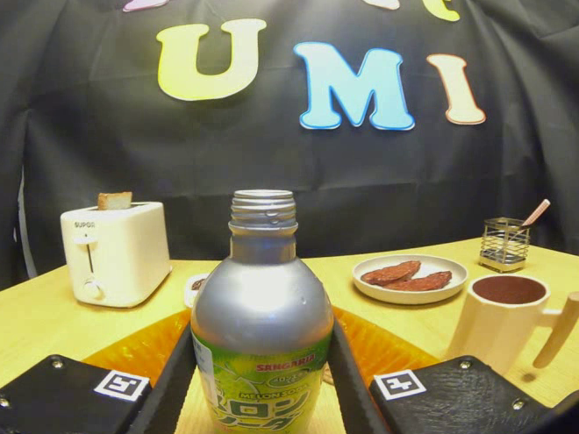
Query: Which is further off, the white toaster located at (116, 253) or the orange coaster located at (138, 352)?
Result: The white toaster.
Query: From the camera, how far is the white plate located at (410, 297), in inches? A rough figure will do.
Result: Roughly 15 inches.
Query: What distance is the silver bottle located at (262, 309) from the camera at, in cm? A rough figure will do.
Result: Roughly 10 centimeters.
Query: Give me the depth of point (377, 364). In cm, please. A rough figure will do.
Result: Roughly 9 centimeters.
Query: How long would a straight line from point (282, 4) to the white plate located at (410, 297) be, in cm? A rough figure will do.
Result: Roughly 94 centimeters.
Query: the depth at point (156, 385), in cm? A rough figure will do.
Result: Roughly 7 centimeters.
